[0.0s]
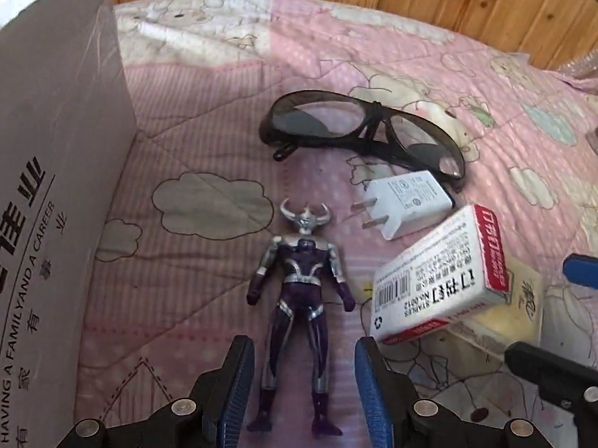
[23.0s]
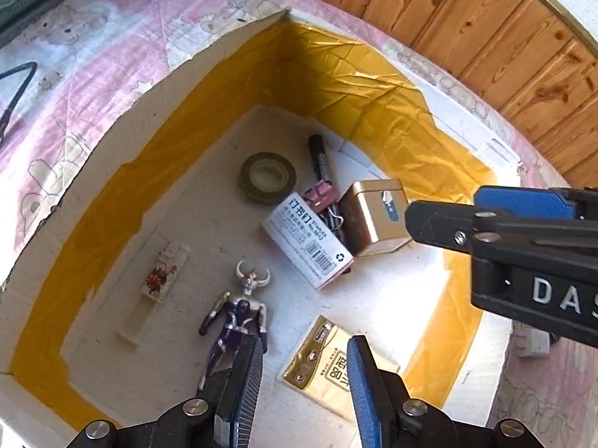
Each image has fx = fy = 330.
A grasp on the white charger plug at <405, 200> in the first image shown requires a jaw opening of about 3.3cm.
